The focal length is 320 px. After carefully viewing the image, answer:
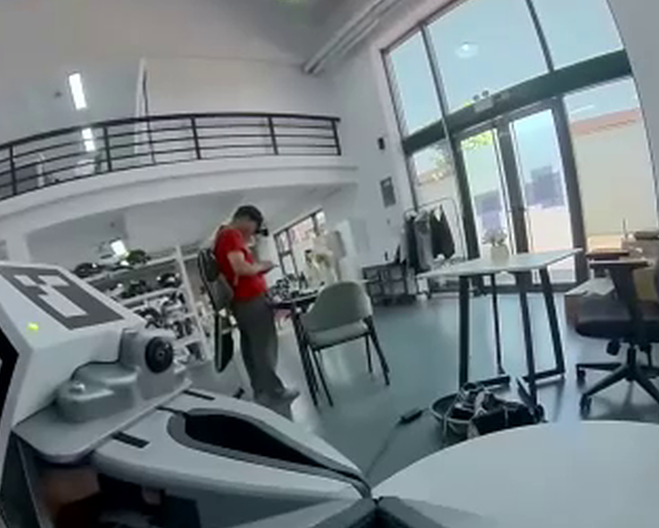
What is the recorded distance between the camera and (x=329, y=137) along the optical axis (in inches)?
240.77

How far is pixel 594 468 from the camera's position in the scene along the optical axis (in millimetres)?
204

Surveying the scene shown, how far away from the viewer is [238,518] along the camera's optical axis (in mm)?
90

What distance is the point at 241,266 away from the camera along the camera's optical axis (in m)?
2.19

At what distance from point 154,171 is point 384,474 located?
4.82 m

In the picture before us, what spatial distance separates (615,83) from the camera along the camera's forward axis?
268.0 centimetres

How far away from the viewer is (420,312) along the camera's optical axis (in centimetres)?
407.6

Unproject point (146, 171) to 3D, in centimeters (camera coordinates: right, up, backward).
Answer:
(-257.9, 137.9, -438.0)

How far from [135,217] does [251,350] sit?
3975 mm

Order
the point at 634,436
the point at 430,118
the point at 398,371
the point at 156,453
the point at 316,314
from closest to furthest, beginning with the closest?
the point at 156,453 → the point at 634,436 → the point at 316,314 → the point at 398,371 → the point at 430,118

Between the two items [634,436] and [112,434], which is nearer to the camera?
[112,434]

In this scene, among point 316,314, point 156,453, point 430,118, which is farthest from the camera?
point 430,118

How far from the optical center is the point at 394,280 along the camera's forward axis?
17.476 ft

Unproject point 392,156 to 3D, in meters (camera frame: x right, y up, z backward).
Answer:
(0.997, 1.795, -5.237)

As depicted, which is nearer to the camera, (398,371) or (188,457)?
(188,457)

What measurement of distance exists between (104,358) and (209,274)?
2243 millimetres

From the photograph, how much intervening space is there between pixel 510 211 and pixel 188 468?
4672 mm

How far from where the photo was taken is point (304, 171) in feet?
18.54

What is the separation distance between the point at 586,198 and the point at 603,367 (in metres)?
2.74

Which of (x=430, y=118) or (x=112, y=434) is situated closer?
(x=112, y=434)

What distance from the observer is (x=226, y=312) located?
235.1 cm

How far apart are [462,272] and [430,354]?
1.16 meters

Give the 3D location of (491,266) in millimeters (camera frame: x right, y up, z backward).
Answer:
(852, 16, -1567)
